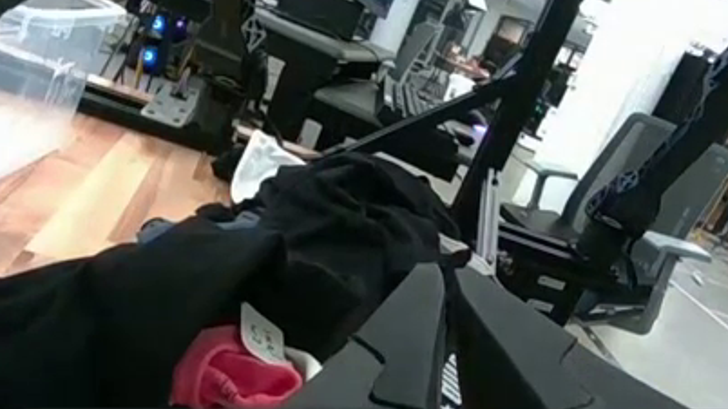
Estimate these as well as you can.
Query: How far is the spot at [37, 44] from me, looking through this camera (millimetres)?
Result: about 470 millimetres
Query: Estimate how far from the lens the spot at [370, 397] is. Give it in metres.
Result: about 0.061 metres
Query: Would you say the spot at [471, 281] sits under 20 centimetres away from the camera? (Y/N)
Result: Y
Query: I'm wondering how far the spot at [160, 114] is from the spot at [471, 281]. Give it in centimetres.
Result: about 63.8 centimetres
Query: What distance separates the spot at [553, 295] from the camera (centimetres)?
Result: about 95.3 centimetres
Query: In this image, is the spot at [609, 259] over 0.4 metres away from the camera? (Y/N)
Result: Y
